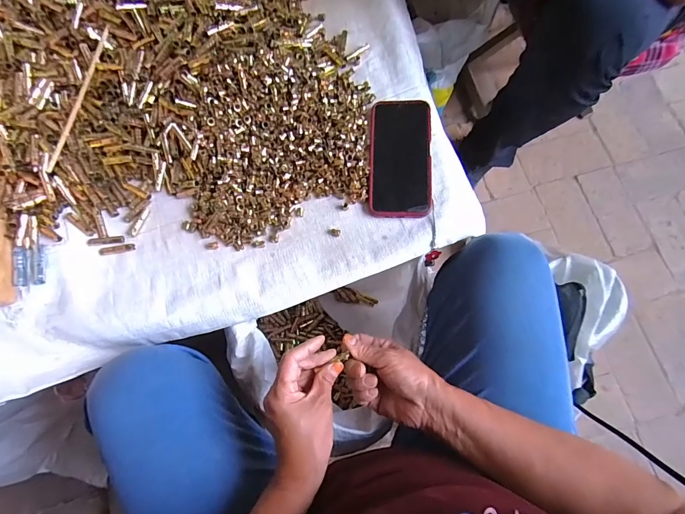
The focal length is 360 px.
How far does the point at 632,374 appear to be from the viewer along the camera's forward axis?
79.5 cm

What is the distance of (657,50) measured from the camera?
2.124ft

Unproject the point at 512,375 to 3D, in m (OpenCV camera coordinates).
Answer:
(0.182, 0.126, 0.382)

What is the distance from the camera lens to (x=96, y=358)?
1.508 ft

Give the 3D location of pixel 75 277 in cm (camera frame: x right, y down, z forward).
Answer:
(-33.3, 2.5, 45.6)

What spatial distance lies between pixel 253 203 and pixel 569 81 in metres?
0.44

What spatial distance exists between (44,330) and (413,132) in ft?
1.72

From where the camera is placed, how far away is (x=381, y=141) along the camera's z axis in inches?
19.14

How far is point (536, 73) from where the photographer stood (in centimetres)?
50.5

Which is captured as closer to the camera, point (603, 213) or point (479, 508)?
point (479, 508)

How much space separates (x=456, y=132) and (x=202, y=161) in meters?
0.69

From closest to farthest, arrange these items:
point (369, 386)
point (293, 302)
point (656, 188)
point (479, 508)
1. point (479, 508)
2. point (369, 386)
3. point (293, 302)
4. point (656, 188)

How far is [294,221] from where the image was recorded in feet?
1.55

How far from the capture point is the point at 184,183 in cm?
48.6

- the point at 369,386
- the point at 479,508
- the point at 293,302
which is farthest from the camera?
the point at 293,302

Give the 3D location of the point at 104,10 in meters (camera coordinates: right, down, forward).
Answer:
(-0.320, -0.331, 0.489)

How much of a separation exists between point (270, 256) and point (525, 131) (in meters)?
0.45

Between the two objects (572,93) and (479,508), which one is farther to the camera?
(572,93)

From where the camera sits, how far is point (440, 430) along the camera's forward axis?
0.36m

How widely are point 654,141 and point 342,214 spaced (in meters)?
0.91

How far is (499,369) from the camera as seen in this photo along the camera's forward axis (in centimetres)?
38.7

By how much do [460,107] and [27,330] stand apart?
0.99 metres

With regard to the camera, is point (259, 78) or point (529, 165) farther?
point (529, 165)
